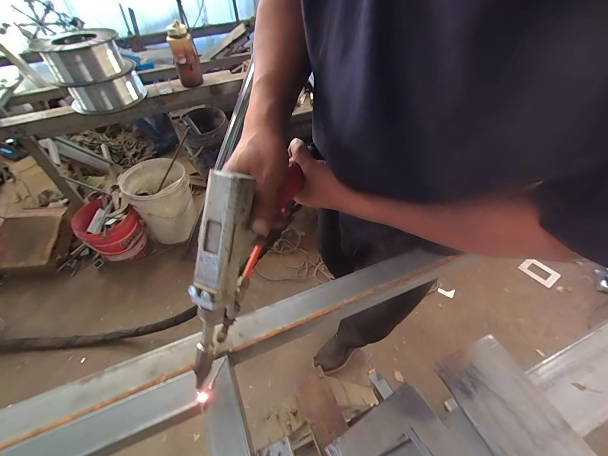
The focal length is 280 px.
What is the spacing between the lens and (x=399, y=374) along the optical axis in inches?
44.92

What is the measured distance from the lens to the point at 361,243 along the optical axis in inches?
22.54

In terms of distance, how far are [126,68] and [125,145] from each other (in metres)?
1.316

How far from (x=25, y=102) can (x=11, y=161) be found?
2.591ft

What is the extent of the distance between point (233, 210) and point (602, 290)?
6.304 feet

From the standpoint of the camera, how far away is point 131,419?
1.025 ft

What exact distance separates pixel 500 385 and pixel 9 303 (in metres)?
1.886

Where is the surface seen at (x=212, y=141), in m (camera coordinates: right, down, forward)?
(-0.575, -0.544, 1.760)

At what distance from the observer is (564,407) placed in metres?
0.343

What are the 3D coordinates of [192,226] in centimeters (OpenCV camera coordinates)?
(-62.5, -0.9, 156.3)

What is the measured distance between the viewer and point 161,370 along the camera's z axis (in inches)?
13.51

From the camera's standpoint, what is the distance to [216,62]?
1987mm

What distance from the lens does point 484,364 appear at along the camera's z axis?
0.363 m

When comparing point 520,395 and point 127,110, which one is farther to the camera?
point 127,110

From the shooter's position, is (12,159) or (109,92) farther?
(12,159)

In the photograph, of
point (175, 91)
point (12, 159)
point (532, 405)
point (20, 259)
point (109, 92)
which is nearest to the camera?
point (532, 405)

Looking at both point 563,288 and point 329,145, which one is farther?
point 563,288

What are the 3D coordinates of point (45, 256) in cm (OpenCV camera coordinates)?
(-131.3, 14.6, 142.1)

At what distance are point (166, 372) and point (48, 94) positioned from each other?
2.061 metres

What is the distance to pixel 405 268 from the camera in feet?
1.436

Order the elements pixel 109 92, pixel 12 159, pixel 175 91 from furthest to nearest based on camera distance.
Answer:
pixel 12 159, pixel 175 91, pixel 109 92

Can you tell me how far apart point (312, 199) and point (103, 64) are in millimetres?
1079

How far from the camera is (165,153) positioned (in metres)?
2.366
